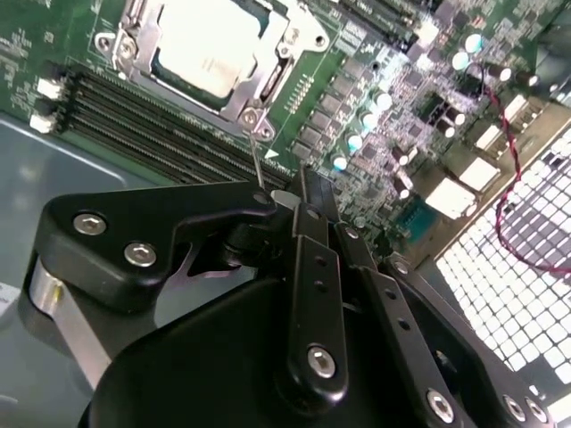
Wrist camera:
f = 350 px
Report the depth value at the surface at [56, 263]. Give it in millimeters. 71
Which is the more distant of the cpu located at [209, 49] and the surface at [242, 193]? cpu located at [209, 49]
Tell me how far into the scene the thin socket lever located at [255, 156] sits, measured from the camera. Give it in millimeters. 207
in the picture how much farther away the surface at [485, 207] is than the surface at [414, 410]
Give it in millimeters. 123
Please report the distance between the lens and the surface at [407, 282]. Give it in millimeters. 115
